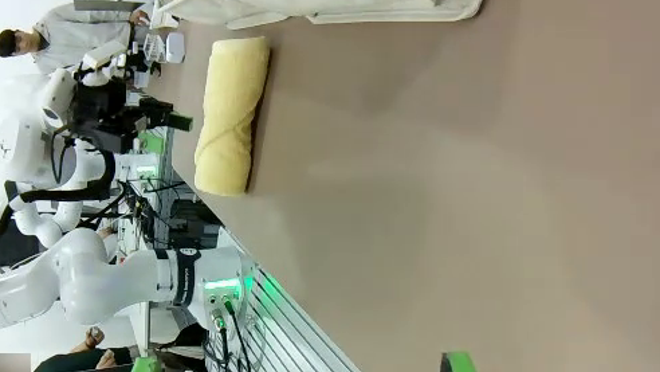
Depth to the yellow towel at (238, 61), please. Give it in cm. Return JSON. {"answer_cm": 60.5}
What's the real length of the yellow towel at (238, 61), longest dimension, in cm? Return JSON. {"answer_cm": 21.3}
